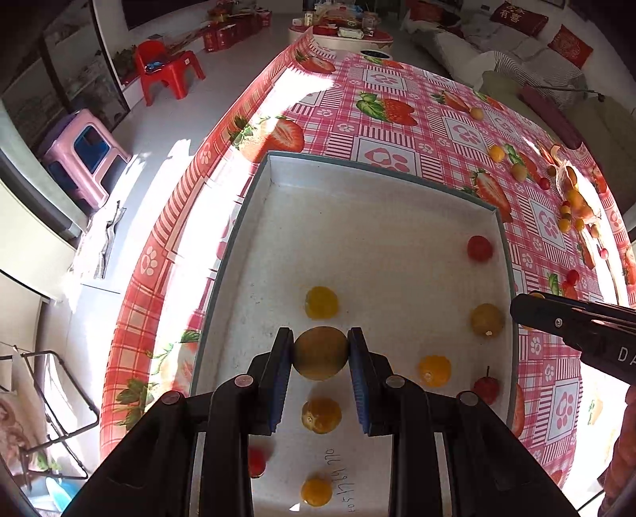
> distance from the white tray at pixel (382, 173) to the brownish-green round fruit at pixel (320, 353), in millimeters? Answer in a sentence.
The distance separating the white tray at pixel (382, 173) and the brownish-green round fruit at pixel (320, 353) is roughly 145 millimeters.
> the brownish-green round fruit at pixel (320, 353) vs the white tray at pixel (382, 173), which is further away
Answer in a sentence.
Between the brownish-green round fruit at pixel (320, 353) and the white tray at pixel (382, 173), the more distant from the lens is the white tray.
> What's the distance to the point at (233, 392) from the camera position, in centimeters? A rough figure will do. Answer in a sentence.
The range from the camera to the point at (233, 392) is 7 centimeters.
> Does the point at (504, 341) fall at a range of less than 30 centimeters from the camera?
yes
